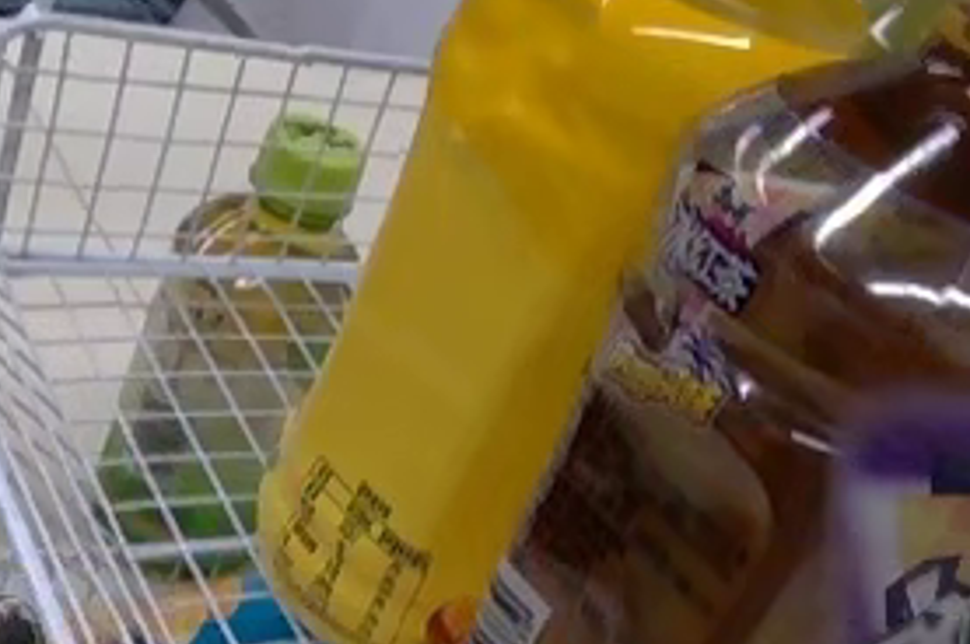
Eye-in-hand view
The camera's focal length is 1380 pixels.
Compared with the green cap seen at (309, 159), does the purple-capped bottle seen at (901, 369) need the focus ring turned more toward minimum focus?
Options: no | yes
yes
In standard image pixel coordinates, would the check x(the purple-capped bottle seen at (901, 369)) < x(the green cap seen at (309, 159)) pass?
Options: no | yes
no
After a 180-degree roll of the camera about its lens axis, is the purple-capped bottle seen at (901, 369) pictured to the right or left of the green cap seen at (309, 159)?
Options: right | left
left
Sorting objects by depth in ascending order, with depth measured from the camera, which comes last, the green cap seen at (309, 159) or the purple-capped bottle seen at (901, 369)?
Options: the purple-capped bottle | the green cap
the green cap
